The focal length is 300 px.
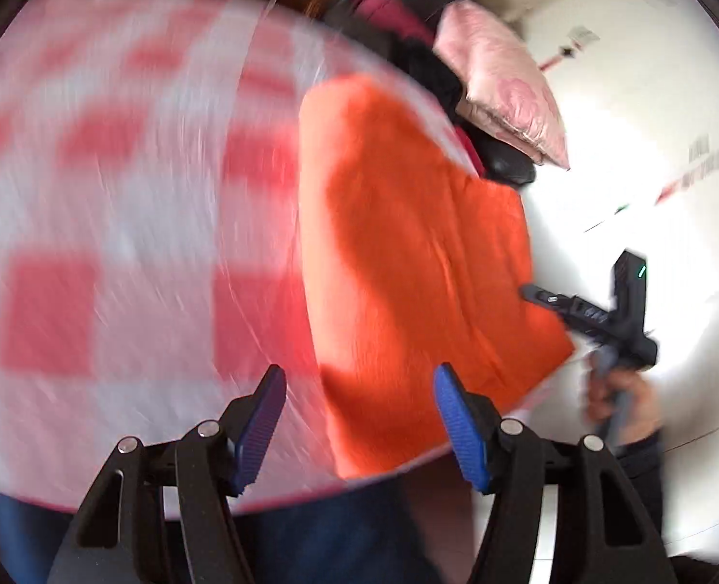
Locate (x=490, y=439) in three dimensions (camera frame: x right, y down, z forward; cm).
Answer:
(3.5, 4.0, 6.8)

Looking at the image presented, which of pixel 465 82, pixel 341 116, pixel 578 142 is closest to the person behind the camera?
pixel 341 116

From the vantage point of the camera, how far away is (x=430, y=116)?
0.407 m

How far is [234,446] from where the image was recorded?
66mm

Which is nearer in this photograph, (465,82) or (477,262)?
(477,262)

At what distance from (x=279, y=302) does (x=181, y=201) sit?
70mm

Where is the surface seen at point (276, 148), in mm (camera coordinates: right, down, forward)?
(-54, -93, 172)

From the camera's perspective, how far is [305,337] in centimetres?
13.6

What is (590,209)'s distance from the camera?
2.552 feet

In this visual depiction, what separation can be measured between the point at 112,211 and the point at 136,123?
2.60 inches

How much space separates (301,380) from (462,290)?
4.55 inches

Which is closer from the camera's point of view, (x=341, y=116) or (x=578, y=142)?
(x=341, y=116)

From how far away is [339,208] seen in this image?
5.34 inches

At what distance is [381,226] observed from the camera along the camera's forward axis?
0.489ft

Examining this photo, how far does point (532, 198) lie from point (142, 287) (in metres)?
1.187

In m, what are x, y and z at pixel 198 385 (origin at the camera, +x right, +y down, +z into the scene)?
(-0.062, 0.035, 0.099)

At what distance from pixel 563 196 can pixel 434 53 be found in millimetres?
668

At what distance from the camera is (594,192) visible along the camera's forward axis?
2.490 feet

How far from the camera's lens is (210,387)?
0.332 feet

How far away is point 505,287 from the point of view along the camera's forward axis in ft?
0.735

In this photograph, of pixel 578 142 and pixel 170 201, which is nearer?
pixel 170 201

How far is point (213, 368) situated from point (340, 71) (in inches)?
13.63

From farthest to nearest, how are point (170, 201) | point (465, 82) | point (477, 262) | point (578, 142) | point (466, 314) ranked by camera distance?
point (578, 142) > point (465, 82) > point (477, 262) > point (466, 314) > point (170, 201)
